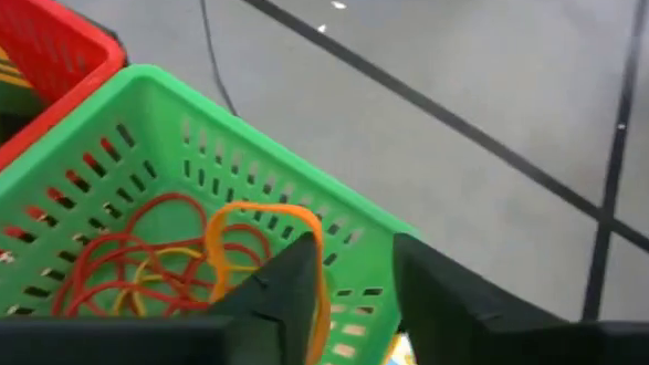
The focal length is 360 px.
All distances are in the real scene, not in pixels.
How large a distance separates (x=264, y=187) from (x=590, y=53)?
2.441m

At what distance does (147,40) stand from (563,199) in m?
1.774

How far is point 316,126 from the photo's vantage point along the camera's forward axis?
4.395 ft

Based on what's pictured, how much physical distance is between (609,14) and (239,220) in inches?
111.05

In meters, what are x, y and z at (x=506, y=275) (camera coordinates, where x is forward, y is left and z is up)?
(1.292, -0.667, -0.342)

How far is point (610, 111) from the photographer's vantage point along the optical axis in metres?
1.794

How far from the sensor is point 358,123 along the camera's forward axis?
1391mm

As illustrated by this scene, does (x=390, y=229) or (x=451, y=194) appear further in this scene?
(x=451, y=194)

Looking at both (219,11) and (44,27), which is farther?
(219,11)

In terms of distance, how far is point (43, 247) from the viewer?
11.3cm

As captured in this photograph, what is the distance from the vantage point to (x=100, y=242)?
13.3 centimetres

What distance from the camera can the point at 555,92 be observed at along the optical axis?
1.743 m

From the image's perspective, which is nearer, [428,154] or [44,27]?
[44,27]

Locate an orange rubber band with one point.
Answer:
(318,251)

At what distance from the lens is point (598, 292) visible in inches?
53.71

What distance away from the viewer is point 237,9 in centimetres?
146.1

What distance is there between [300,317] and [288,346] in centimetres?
1.1

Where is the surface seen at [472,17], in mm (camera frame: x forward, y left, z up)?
(1805, -754, 841)
